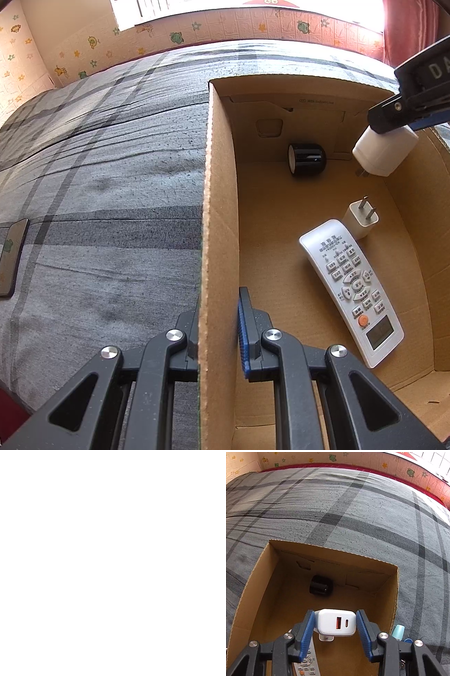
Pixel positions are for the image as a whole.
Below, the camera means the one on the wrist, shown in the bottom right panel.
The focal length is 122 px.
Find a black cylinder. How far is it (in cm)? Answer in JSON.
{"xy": [321, 586], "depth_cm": 23.0}
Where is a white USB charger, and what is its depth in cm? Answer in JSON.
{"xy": [337, 623], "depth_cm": 10.6}
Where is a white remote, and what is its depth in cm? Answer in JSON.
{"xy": [309, 671], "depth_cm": 17.8}
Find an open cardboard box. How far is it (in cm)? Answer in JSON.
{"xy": [255, 586], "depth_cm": 16.2}
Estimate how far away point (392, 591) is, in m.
0.16
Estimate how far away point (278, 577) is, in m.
0.22
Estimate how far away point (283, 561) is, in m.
0.22
